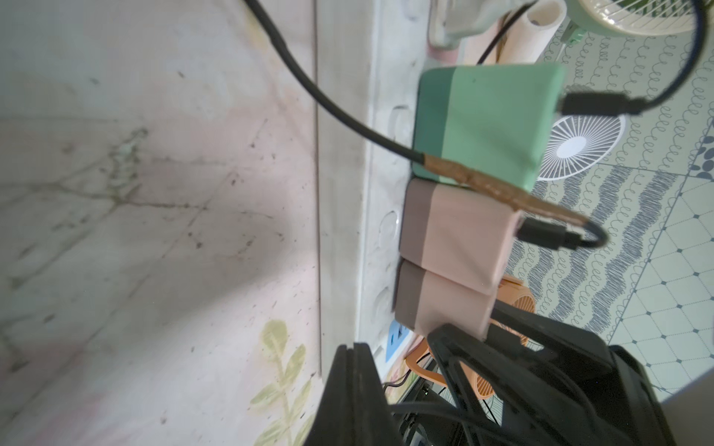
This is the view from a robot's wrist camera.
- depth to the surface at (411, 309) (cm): 14.2
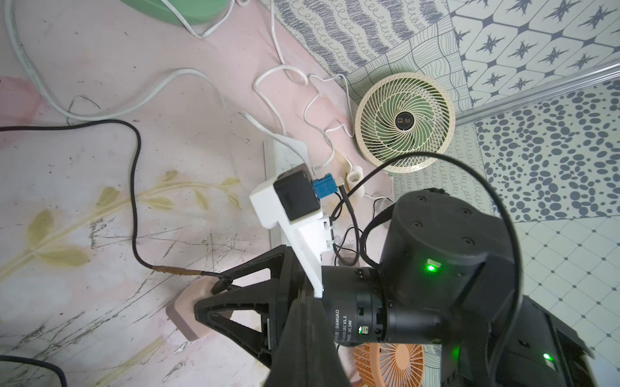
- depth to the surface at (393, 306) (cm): 15.2
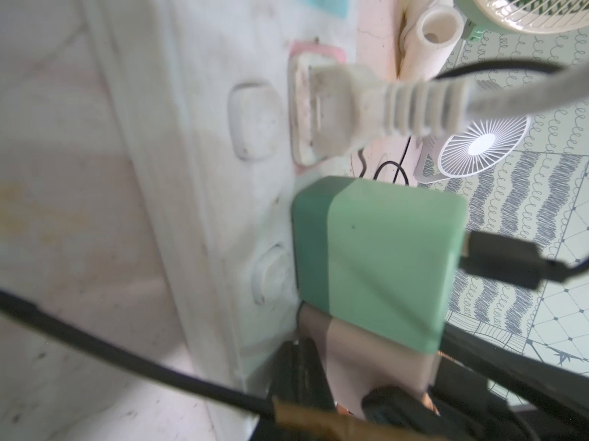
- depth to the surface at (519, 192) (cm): 48.0
